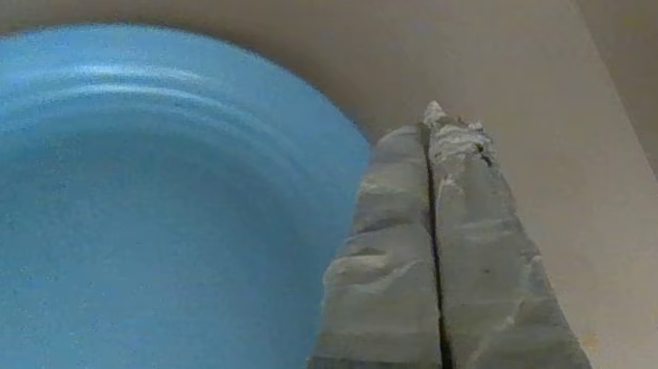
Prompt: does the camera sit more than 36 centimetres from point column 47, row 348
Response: No.

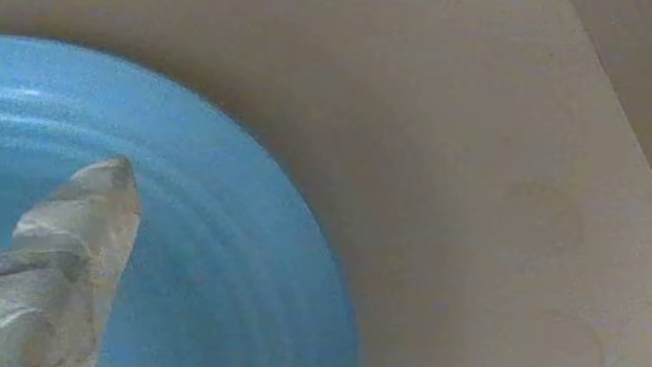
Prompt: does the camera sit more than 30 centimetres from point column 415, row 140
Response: No.

